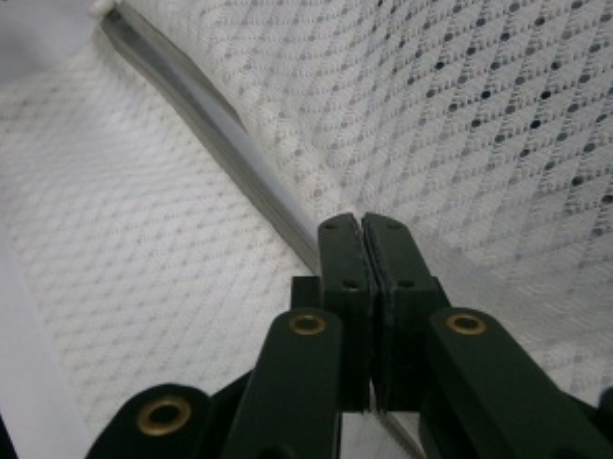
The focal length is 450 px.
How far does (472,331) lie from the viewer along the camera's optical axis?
0.067m

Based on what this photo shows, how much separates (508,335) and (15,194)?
189 millimetres

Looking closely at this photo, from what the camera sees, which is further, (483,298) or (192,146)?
(192,146)

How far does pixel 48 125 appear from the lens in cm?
19.3

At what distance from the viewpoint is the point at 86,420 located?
5.53 inches

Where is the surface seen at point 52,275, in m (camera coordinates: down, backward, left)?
(0.016, -0.165, 0.091)

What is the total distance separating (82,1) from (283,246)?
6.93 inches

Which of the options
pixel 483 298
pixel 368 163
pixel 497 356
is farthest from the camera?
pixel 368 163

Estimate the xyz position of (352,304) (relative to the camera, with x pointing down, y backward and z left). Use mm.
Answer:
(13, -78, -8)

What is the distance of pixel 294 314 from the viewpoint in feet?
0.242

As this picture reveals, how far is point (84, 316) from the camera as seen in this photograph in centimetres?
15.5

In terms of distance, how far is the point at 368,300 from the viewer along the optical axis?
7.9 centimetres

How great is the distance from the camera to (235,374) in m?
0.130

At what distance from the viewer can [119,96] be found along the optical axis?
0.195m

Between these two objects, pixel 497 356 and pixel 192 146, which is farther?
pixel 192 146

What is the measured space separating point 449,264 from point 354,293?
8.3 centimetres

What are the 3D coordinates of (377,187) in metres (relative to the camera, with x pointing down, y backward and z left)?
(-0.015, -0.164, -0.026)

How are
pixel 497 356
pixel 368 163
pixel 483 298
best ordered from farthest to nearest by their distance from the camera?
pixel 368 163 > pixel 483 298 > pixel 497 356

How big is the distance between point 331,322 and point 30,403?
127mm

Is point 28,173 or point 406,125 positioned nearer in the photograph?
point 406,125

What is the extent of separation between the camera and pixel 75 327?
0.154m

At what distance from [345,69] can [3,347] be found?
0.521 ft
